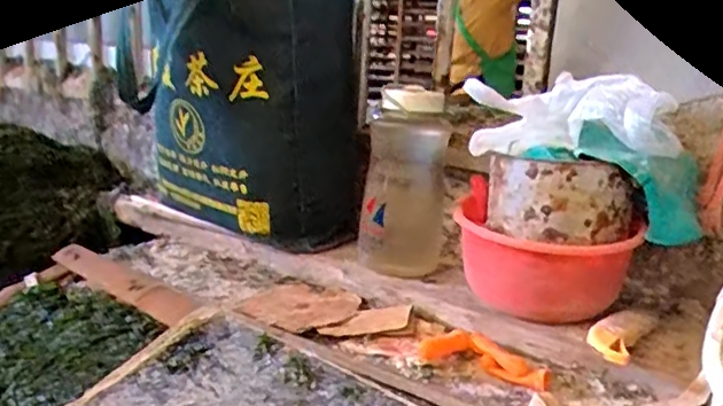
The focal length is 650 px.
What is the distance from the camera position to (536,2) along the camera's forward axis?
27.92 inches

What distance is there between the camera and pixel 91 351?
61.4 centimetres

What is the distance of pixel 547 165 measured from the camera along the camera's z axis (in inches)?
22.65

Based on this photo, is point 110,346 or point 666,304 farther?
point 666,304

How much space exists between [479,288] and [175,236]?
1.445ft

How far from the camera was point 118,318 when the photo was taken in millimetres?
650

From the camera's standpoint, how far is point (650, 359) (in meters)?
0.567

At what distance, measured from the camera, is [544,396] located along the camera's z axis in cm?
52.7

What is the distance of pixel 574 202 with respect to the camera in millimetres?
575

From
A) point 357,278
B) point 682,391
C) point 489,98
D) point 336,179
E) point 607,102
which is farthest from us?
point 336,179

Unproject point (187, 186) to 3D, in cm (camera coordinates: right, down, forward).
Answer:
(-21.6, -2.1, 80.7)

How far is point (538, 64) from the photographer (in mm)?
715

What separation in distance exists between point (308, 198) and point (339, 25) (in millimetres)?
209

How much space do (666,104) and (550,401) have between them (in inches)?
11.00

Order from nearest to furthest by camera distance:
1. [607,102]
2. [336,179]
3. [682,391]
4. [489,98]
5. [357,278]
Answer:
[682,391]
[607,102]
[489,98]
[357,278]
[336,179]

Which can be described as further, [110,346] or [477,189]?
[477,189]

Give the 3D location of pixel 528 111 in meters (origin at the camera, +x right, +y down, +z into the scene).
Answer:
(0.165, -0.090, 0.641)

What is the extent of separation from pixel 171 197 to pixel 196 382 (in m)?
0.379

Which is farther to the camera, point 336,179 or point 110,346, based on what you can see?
point 336,179

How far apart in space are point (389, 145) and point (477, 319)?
0.676 feet

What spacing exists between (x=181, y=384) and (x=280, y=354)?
82 millimetres

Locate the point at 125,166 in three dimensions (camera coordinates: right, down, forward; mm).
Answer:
(-441, -68, 1218)

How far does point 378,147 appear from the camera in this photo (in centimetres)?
70.6
